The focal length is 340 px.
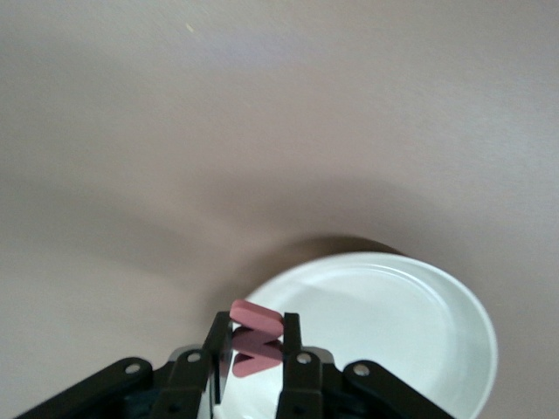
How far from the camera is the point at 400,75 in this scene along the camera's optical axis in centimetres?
19.5

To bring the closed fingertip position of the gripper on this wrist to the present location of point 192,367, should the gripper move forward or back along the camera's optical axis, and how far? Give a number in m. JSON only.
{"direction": "back", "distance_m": 0.051}

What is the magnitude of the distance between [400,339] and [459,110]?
0.163m

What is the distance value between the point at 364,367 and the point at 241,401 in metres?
0.179

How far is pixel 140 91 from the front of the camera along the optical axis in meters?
0.192

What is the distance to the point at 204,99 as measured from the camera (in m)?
0.195

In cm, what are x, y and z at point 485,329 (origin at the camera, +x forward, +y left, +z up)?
(22.1, -13.4, -7.8)

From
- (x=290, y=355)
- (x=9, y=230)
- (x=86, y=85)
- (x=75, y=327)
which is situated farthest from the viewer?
(x=75, y=327)

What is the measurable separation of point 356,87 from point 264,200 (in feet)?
0.286

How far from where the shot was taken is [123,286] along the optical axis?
0.756ft

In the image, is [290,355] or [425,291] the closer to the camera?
[290,355]

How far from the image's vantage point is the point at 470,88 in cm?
19.9

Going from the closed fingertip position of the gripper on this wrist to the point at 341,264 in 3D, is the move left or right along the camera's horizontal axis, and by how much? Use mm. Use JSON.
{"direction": "right", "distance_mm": 49}

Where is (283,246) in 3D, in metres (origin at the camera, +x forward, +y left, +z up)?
(0.225, -0.001, -0.024)

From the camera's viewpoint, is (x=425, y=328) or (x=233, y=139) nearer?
(x=233, y=139)

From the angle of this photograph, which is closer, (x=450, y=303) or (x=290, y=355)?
(x=290, y=355)

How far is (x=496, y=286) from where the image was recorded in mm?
241

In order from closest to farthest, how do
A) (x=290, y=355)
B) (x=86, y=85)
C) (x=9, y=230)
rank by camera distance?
(x=290, y=355), (x=86, y=85), (x=9, y=230)

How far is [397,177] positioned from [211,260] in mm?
133

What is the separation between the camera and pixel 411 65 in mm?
194

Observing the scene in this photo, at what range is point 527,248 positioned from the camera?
233mm

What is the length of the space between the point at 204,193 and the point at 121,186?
51mm

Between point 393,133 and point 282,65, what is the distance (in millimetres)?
78

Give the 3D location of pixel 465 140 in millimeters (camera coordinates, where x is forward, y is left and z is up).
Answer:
(208, -114, 44)

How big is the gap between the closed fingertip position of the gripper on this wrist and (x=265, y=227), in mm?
75

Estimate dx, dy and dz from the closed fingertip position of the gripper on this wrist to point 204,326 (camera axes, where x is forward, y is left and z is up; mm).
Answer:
(79, 45, -24)

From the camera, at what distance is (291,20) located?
184mm
